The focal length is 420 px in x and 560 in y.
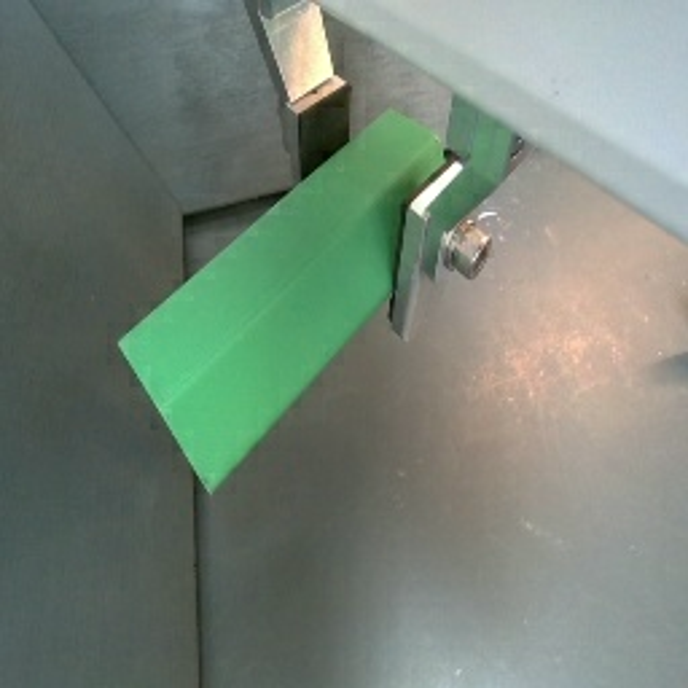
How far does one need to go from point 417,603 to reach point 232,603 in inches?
2.75

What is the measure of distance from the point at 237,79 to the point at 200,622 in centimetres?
21.1

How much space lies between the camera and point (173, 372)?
10.4cm

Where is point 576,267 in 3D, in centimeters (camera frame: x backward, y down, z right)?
(-22.9, -3.3, 13.2)

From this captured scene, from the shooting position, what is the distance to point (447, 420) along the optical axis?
0.190 m

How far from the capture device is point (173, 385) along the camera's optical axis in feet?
0.334

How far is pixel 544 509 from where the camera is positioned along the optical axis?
0.561ft

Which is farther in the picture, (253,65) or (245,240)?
(253,65)

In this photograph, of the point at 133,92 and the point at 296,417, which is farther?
the point at 133,92

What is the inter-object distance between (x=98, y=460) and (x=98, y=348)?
37 mm

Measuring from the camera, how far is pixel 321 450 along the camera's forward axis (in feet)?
0.608

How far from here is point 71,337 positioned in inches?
6.18

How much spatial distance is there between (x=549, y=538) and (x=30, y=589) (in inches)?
6.97

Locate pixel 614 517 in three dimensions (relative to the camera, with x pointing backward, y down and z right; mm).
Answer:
(-169, 52, 113)

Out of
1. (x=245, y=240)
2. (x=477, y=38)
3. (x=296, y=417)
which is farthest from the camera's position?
(x=296, y=417)

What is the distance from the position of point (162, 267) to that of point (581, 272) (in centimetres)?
22.3

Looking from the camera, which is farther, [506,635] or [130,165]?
[130,165]

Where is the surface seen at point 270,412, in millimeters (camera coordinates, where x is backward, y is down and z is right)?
(-119, 14, -18)

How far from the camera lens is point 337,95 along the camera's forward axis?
0.470ft

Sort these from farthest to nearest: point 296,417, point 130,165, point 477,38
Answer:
point 130,165 > point 296,417 > point 477,38

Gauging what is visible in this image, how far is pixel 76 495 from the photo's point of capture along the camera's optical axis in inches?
5.33

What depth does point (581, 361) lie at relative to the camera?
20.2cm

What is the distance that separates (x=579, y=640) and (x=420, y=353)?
0.349ft
